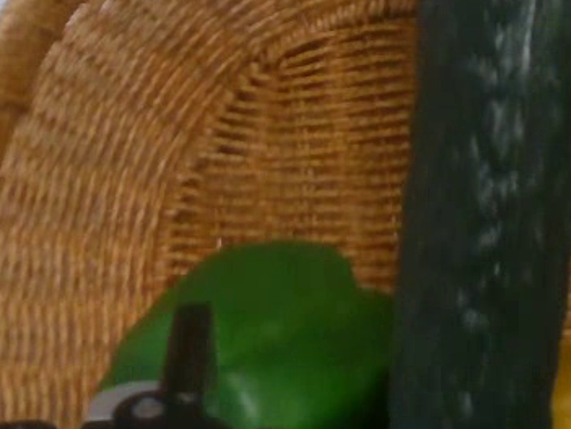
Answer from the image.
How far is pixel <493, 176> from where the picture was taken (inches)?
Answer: It's 7.4 inches away.
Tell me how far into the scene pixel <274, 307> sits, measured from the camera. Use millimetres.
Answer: Pixel <274, 307> sits about 260 millimetres away.
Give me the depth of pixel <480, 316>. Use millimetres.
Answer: The depth is 193 millimetres.
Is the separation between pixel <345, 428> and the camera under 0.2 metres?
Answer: No.
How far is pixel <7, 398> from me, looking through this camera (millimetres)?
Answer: 313 millimetres or so.
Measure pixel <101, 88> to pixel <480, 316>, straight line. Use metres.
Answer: Looks like 0.186 metres.
